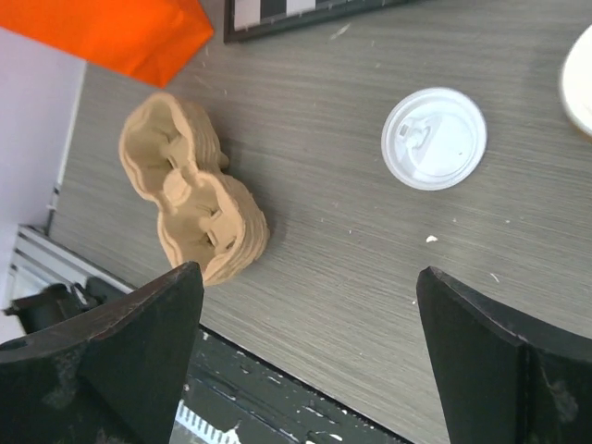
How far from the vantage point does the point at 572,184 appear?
0.319 metres

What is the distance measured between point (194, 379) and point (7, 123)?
0.502m

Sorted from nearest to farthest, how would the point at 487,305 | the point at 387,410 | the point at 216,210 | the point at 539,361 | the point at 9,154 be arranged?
the point at 539,361 < the point at 487,305 < the point at 387,410 < the point at 216,210 < the point at 9,154

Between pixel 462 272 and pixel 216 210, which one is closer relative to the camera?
pixel 462 272

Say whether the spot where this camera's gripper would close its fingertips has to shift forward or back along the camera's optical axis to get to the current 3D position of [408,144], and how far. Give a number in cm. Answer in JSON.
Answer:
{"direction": "forward", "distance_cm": 22.9}

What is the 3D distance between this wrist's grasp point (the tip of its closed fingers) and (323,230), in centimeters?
28.3

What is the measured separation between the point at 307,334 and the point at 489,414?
1.175ft

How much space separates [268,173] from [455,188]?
0.209 m

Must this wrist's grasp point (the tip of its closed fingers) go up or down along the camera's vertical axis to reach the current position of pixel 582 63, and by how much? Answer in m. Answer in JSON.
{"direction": "up", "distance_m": 0.118}

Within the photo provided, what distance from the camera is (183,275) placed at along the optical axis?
134 millimetres

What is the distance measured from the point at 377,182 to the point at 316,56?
0.526 feet

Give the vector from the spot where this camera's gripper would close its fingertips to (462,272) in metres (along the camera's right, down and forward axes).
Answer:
(0.148, 0.026, 0.209)

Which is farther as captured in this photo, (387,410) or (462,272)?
(387,410)

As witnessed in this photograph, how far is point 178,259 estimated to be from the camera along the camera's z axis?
0.430 m

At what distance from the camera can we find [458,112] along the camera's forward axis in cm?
35.5

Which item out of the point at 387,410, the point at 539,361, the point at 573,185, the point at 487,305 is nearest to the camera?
the point at 539,361

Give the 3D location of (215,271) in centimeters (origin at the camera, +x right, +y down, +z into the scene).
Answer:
(-7.8, 4.9, 39.6)

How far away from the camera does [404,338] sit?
1.254 ft

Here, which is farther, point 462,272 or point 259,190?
point 259,190

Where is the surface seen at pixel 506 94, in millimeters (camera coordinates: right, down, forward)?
(188, -113, 346)

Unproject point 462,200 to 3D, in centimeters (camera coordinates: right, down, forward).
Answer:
(15.4, -2.0, 36.1)

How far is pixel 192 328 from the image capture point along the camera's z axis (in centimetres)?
14.3

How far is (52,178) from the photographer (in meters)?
0.730

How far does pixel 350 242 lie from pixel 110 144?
411 mm

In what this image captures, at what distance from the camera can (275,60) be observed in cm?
47.1

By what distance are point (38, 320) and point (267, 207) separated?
0.276 m

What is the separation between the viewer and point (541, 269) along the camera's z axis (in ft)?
1.073
